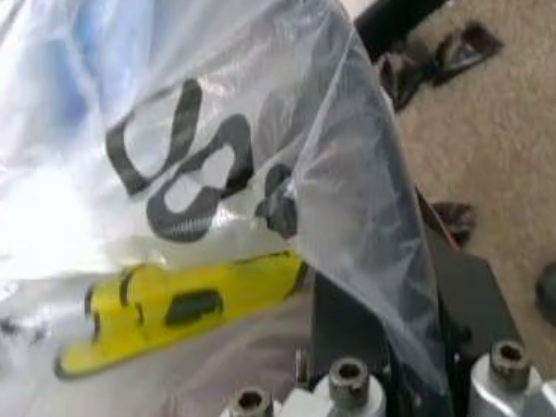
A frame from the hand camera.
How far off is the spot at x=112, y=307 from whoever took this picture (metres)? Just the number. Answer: 0.132
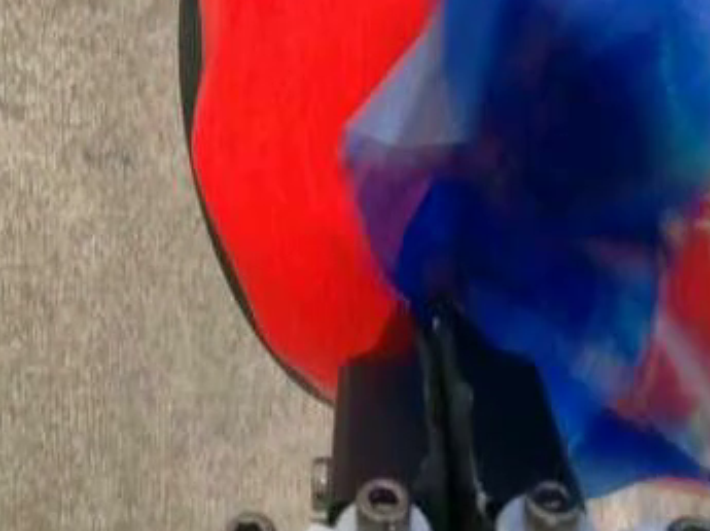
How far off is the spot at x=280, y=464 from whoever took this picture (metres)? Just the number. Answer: 0.383
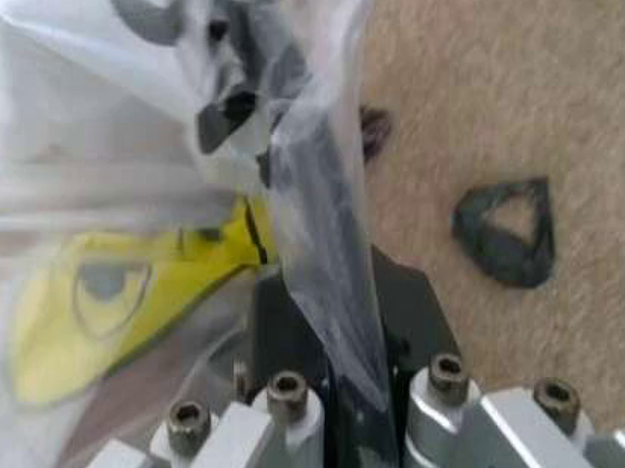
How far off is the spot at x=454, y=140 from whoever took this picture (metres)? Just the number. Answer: 0.368
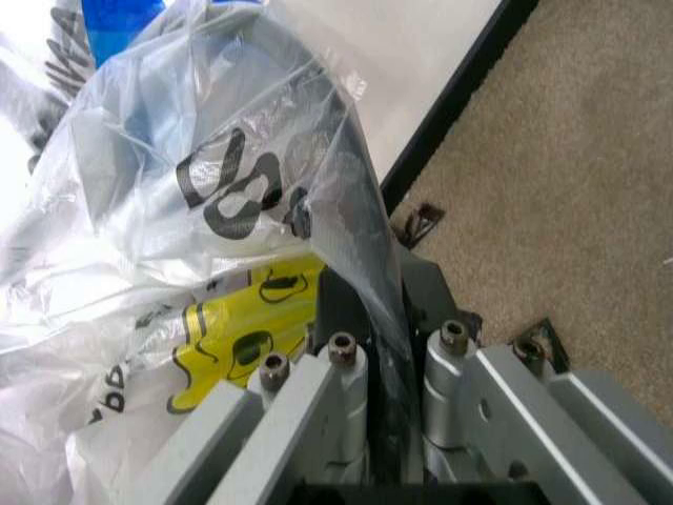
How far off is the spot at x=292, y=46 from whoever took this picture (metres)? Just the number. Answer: 0.110
